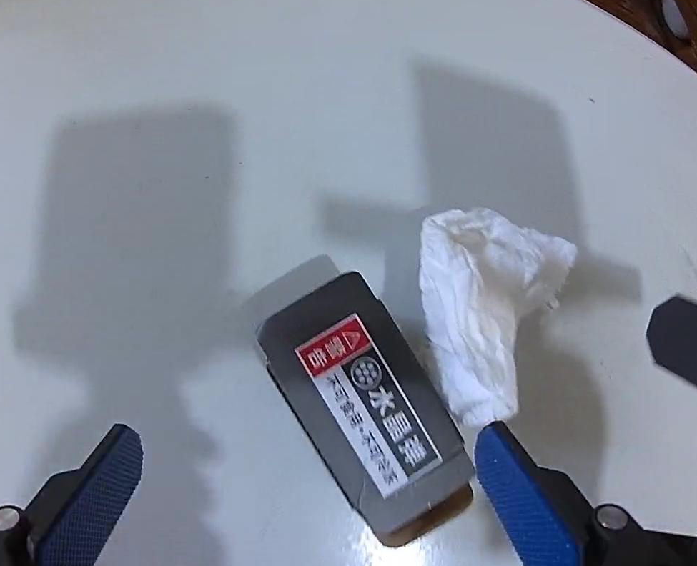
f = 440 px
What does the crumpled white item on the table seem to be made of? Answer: It seems to be made of thin, soft paper, like a tissue.
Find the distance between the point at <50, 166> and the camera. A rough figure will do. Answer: around 183mm
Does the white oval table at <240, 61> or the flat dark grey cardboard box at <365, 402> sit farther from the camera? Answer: the white oval table
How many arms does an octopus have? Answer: An octopus has eight arms.
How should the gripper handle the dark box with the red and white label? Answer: Grip it gently across its narrower sides so that it doesn't get crushed.
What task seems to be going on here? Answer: The gripper seems to be reaching toward the items on the table, perhaps to pick one up or clear them away.
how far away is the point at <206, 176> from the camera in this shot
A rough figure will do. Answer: around 195mm
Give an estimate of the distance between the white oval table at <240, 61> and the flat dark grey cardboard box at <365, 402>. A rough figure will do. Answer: around 186mm
